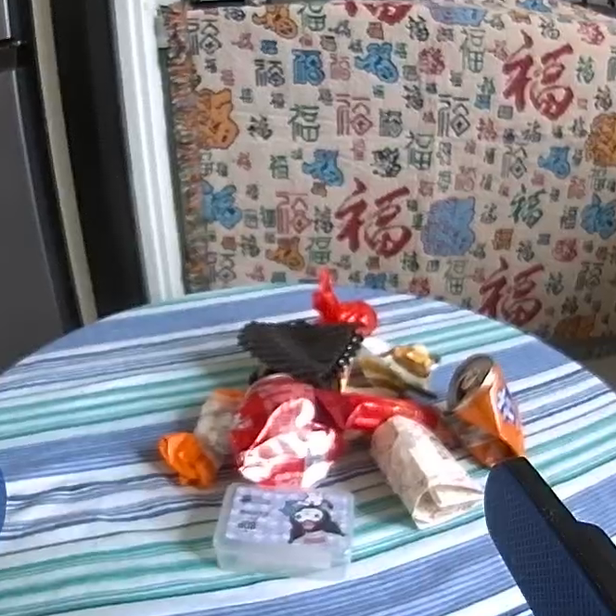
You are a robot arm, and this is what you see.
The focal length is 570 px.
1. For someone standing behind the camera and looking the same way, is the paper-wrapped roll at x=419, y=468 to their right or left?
right
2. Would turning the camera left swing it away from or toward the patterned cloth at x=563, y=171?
away from
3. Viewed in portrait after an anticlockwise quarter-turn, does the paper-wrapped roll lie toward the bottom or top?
top
